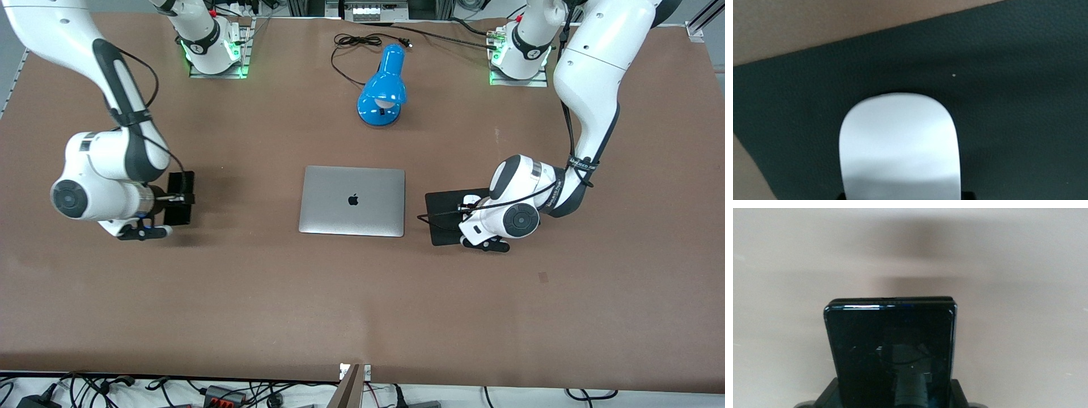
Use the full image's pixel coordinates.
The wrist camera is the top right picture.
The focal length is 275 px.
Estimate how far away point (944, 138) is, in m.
0.136
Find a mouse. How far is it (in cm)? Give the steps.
Pixel: (898, 161)
Edges: (842, 181), (961, 172)
Apparent span = sqrt((961 - 842)**2 + (181 - 172)**2) = 119 px
Physical span ~ 6.1 cm
Depth = focal length * physical span / apparent span = 275 * 6.1 / 119 = 14.1 cm
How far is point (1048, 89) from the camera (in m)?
0.141
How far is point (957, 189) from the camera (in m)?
0.145
